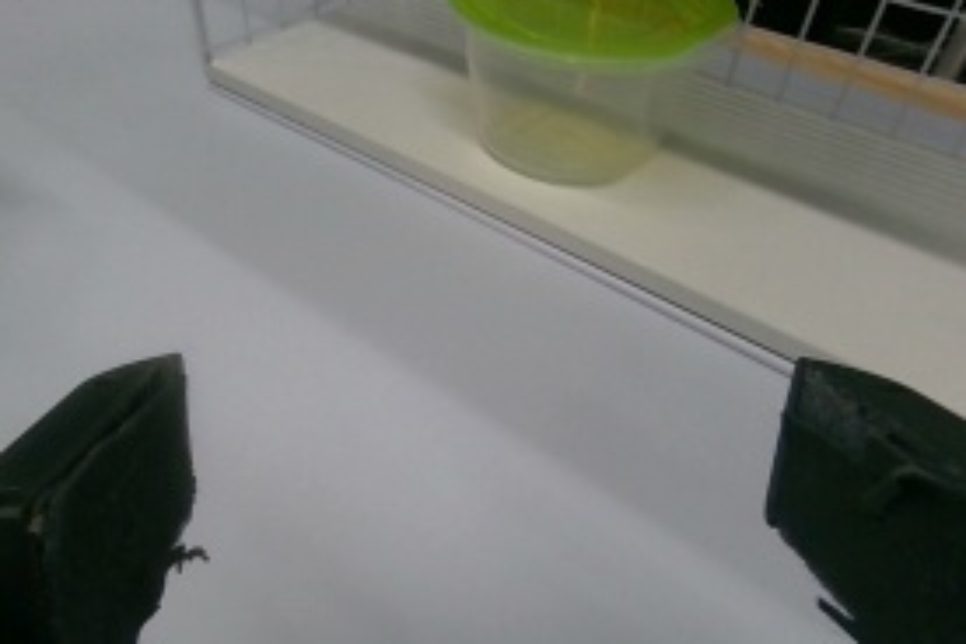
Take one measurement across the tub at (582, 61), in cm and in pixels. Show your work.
True size: about 9.9 cm
Edges: (473, 92), (737, 23)
Size in pixels = sqrt((737 - 473)^2 + (92 - 23)^2) = 273 px
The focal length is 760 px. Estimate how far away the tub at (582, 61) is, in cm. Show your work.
Depth = focal length * true size / size in pixels = 760 * 9.9 / 273 = 27.6 cm
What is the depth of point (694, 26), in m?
0.272
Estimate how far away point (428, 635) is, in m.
0.192
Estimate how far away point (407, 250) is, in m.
0.305
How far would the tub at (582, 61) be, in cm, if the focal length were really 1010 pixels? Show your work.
Depth = focal length * true size / size in pixels = 1010 * 9.9 / 273 = 36.6 cm
